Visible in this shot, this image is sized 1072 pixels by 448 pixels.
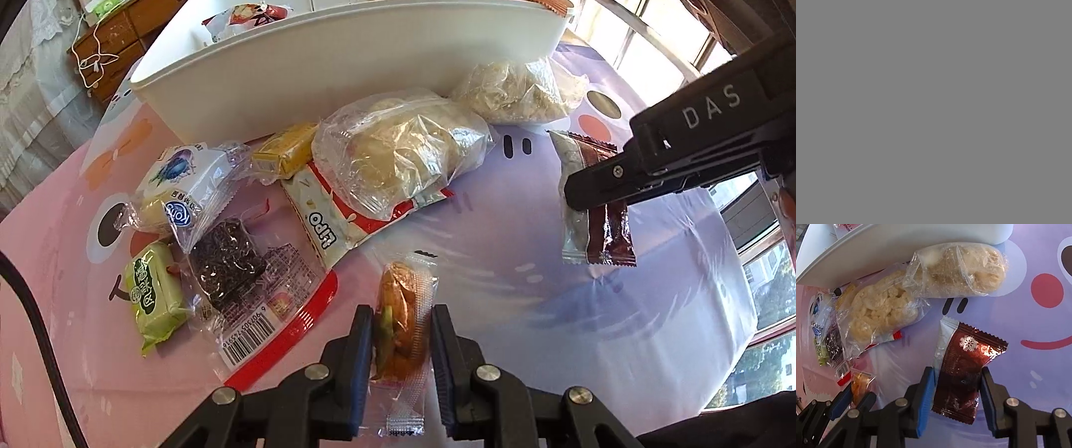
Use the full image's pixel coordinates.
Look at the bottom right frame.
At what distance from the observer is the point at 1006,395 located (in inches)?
3.23

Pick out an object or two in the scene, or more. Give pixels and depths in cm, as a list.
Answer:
- dark brown packet (961, 371): 11.2 cm

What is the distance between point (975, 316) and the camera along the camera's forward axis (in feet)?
0.47

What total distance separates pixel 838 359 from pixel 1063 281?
0.30m

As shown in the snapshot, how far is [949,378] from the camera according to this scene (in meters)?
0.12

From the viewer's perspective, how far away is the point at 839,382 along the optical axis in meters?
0.23

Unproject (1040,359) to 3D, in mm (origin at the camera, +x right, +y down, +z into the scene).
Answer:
(91, 22, 119)

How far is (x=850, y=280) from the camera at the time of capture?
211 mm

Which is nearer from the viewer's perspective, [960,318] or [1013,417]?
[1013,417]

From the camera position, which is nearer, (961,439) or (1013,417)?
(1013,417)

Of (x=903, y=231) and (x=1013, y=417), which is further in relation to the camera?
(x=903, y=231)

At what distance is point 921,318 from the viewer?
0.16 metres

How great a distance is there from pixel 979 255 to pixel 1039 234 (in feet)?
0.29

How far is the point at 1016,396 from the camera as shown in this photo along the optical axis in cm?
12.7

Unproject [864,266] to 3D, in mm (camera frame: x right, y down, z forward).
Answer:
(-84, -80, 169)

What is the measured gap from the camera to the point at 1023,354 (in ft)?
0.41

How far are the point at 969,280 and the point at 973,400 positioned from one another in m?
0.09

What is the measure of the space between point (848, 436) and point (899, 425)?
0.03m
